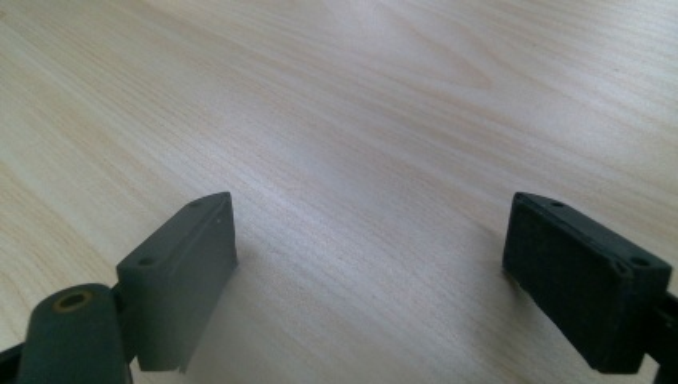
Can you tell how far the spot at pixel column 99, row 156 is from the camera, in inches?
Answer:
approximately 4.8 inches
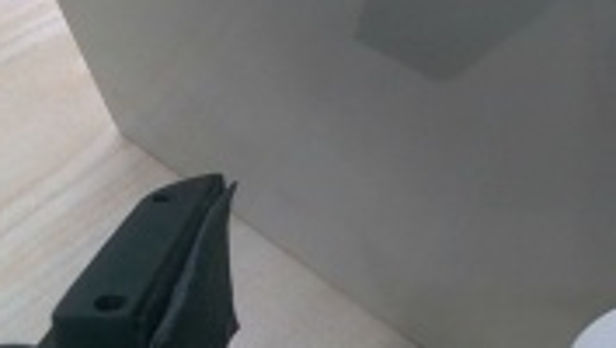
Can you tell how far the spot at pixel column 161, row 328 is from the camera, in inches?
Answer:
approximately 3.0 inches
